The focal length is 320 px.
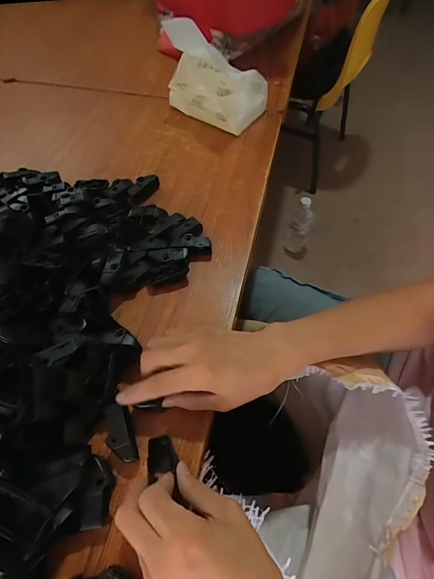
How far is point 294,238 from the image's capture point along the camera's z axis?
1052mm

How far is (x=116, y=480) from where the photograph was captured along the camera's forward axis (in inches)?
10.37

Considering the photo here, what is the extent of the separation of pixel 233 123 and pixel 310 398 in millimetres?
427

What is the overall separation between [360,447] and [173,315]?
239 millimetres

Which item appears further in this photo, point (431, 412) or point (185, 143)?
point (185, 143)

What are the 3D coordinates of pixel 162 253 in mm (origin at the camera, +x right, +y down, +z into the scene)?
(-61, -40, 355)

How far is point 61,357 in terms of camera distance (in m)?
0.280

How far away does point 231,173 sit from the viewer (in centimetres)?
43.8

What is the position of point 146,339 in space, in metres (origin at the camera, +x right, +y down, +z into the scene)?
(-0.072, 0.051, 0.322)

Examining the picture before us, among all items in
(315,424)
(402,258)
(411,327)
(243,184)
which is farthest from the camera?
(402,258)

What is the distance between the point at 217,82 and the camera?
1.420ft

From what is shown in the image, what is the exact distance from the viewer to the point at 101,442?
0.280 metres

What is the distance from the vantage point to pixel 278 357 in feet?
0.885

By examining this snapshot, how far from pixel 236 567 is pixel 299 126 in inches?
47.23

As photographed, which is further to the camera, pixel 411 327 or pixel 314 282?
pixel 314 282

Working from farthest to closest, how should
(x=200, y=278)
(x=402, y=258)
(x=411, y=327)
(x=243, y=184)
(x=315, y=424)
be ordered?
1. (x=402, y=258)
2. (x=315, y=424)
3. (x=243, y=184)
4. (x=200, y=278)
5. (x=411, y=327)

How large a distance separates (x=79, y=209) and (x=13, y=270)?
0.104m

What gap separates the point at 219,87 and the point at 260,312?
0.329 meters

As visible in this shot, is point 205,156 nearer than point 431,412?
No

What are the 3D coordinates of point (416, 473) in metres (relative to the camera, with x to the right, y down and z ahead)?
(0.167, 0.154, 0.266)

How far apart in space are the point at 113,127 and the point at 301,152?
816 mm

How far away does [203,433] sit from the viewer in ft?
0.912

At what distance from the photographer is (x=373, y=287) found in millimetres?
1349
